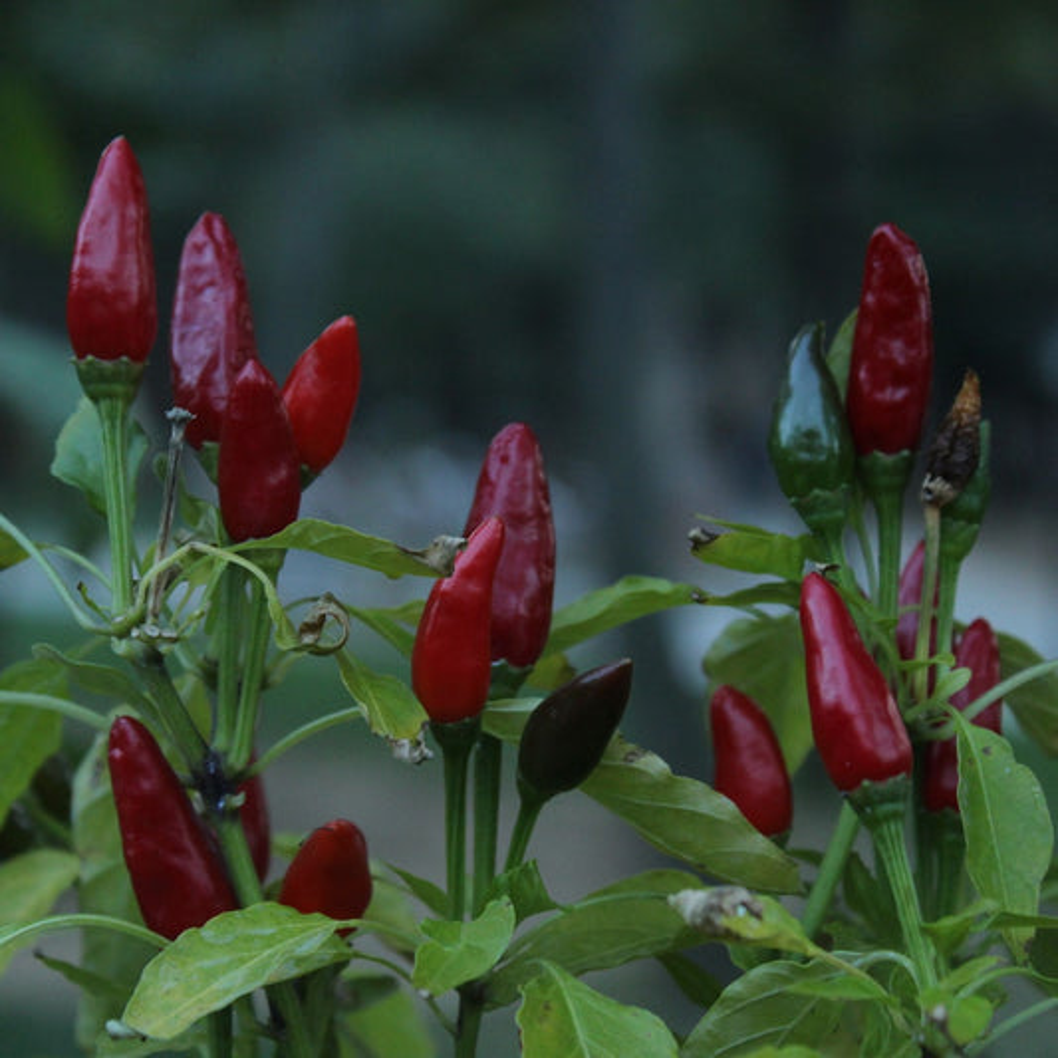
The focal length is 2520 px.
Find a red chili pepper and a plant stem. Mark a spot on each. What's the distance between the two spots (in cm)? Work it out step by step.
Red chili pepper: at (521, 542), depth ~ 40.4 cm
Plant stem: at (830, 870), depth ~ 40.2 cm
Offset across the image ~ 7.2 cm
Depth offset = 40.4 - 40.2 = 0.2 cm
Total distance = sqrt(offset across the image**2 + depth offset**2) = sqrt(7.2**2 + 0.2**2) = 7.2 cm
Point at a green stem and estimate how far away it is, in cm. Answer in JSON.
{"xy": [487, 814], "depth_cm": 40.3}
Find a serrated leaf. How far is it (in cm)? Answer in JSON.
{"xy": [1003, 824], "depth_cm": 37.0}
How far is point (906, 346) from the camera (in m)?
0.41
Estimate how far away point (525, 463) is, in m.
0.41
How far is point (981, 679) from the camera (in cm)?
40.9
